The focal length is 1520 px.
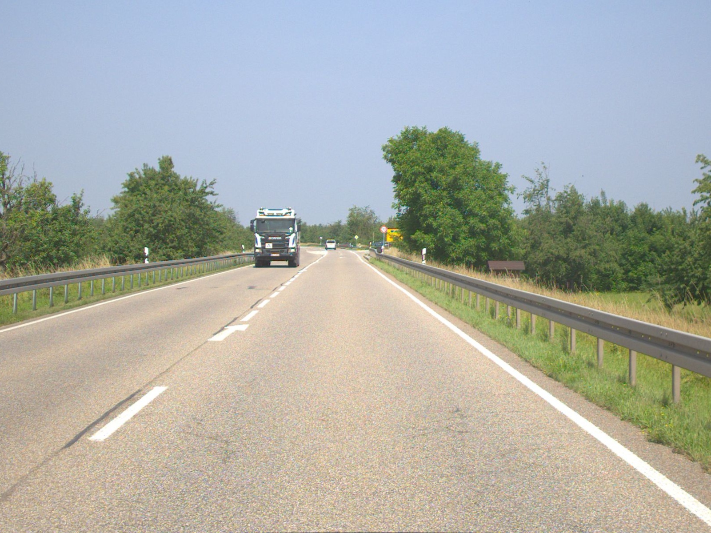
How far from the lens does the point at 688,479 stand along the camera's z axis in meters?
9.80

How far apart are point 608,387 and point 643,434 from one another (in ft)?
9.23

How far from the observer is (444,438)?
38.5 ft

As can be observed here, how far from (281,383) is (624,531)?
827 centimetres

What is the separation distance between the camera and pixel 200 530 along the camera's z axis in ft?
26.3

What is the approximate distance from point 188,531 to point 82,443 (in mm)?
3429

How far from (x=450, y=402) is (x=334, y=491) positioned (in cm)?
521

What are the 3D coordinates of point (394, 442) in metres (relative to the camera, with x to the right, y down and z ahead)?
(0.29, 1.31, 11.40)

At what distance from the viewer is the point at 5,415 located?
13012mm

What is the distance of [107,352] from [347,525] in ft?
42.7

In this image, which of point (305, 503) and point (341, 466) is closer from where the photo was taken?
point (305, 503)

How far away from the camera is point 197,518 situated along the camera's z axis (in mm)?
8249

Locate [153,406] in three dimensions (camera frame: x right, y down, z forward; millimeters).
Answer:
(-1813, 1247, 13674)

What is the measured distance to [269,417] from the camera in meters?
13.0

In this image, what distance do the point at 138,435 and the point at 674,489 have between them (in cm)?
433

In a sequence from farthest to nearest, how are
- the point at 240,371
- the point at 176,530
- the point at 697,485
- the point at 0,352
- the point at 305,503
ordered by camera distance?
the point at 0,352, the point at 240,371, the point at 697,485, the point at 305,503, the point at 176,530

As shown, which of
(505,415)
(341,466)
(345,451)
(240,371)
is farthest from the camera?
(240,371)

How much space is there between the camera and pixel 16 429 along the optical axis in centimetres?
1214

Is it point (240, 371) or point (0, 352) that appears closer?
point (240, 371)

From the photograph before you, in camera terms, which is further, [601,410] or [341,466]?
[601,410]

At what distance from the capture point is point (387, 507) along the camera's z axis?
862 cm

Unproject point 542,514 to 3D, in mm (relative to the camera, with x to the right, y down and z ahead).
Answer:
(1036, 1364, 8430)

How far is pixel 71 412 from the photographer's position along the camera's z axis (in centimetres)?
1329
